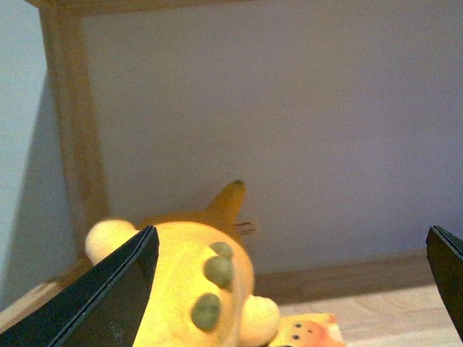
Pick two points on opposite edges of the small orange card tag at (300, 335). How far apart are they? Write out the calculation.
Actual size ≈ 7.1 cm
Edge pixels: (272, 339), (341, 331)
Size in the image = √((341 − 272)² + (339 − 331)²) = 69 px
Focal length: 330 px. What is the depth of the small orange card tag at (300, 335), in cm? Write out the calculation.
Distance = focal length × actual size ÷ size in the image = 330 × 7.1 ÷ 69 = 34.0 cm
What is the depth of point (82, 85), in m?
0.428
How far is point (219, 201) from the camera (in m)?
0.444
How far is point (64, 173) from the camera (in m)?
0.404
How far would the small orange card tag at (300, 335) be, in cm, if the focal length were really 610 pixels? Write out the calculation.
Distance = focal length × actual size ÷ size in the image = 610 × 7.1 ÷ 69 = 62.8 cm
